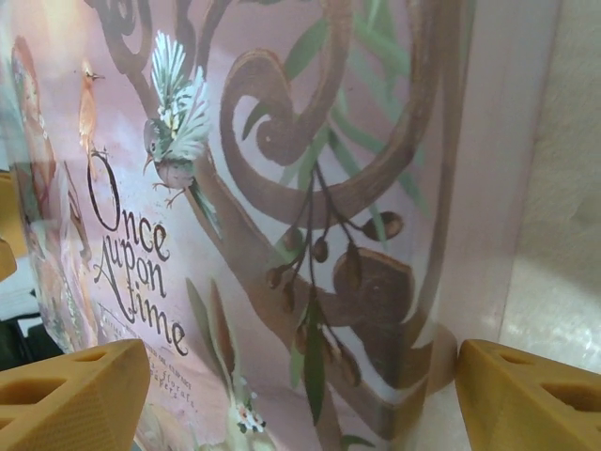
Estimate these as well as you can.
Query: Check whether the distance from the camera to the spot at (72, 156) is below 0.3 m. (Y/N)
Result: Y
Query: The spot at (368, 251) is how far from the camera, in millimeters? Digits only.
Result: 70
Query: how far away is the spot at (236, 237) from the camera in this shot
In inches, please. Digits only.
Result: 3.6
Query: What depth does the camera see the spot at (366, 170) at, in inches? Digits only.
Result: 2.6
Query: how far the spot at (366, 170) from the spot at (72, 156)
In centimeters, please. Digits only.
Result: 13.9
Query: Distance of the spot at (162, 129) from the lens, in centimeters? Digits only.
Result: 10.2
